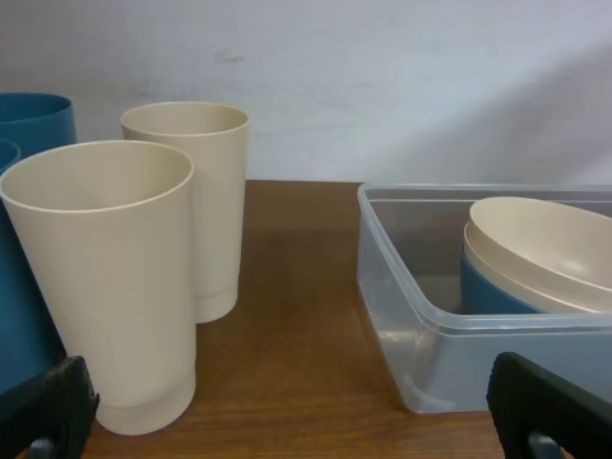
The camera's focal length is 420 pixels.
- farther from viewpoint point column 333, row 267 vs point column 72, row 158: point column 333, row 267
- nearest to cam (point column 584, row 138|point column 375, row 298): point column 375, row 298
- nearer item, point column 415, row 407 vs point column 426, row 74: point column 415, row 407
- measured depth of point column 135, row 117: 11.7 inches
